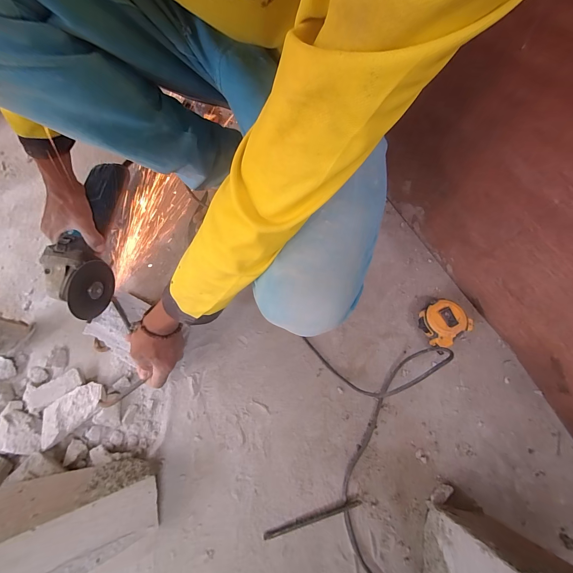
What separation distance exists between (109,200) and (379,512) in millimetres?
692

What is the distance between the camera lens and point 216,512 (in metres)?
0.446

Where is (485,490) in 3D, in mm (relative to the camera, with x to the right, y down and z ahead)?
(320, 325, 444)

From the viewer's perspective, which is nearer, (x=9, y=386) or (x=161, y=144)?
(x=161, y=144)

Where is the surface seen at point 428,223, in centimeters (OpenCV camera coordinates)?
(29.0, -13.0, 54.1)

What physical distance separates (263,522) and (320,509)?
8.8 cm

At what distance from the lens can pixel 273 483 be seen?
451 mm

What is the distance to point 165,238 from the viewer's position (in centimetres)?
58.8

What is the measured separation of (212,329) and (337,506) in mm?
349

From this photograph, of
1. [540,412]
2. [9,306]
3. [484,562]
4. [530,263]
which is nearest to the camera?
[484,562]

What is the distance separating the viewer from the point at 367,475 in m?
0.450

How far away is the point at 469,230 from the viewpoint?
47.9 centimetres

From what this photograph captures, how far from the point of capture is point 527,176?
1.234 feet

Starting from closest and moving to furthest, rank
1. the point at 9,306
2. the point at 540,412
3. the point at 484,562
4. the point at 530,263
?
the point at 484,562 → the point at 530,263 → the point at 540,412 → the point at 9,306

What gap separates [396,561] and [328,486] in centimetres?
13.4

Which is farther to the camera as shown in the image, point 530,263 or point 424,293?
point 424,293

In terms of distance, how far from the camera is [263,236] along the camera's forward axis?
8.98 inches

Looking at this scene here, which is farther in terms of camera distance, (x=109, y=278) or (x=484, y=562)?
(x=109, y=278)

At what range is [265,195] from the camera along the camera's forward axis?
0.213 m

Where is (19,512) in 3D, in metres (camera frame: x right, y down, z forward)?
(-0.324, 0.274, 0.363)

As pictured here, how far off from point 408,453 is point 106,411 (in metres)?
0.503

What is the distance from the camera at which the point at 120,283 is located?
1.753ft

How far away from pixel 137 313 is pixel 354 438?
1.439 feet
